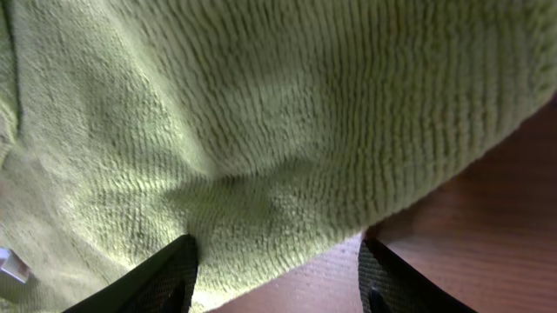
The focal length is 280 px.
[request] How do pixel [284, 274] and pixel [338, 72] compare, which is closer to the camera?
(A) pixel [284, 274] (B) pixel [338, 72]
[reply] B
